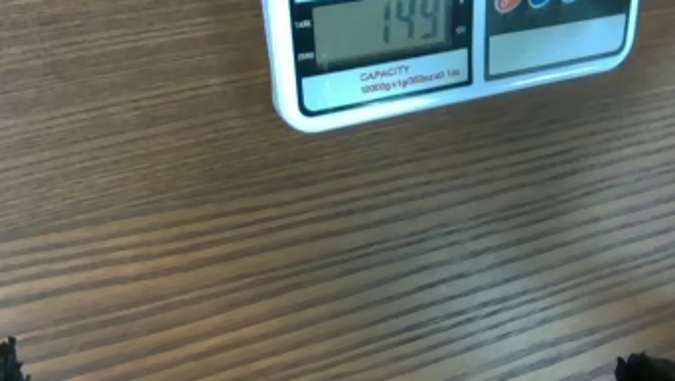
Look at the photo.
| the point at x=44, y=265 distance from lens (centimeters) | 21 |
| the point at x=216, y=115 distance from viewpoint (centimeters) | 22 |
| depth of the point at x=358, y=111 (centimeters) | 22 |
| 3D dist the point at x=44, y=265 to the point at x=358, y=111 (centimeters) | 12 |
| the point at x=158, y=109 camera depth (centimeters) | 21 |
| the point at x=54, y=79 compared to the point at x=545, y=306, nearer | point at x=54, y=79 |
| distance from camera to the point at x=604, y=85 (centimeters) | 28 |
| the point at x=158, y=109–the point at x=545, y=306 distance (centimeters) | 20 |
